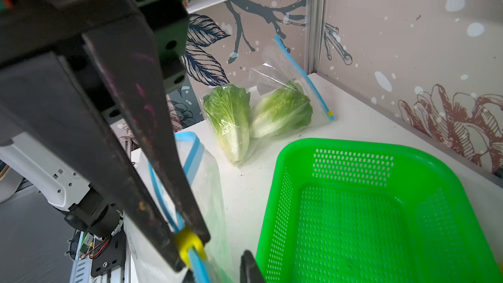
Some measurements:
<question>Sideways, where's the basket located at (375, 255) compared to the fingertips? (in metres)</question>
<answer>0.261 m right</answer>
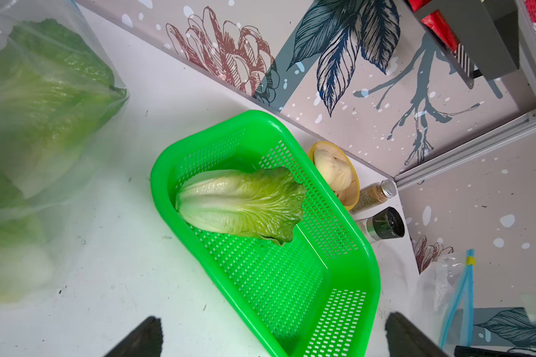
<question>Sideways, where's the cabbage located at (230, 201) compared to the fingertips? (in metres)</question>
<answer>0.054 m left</answer>
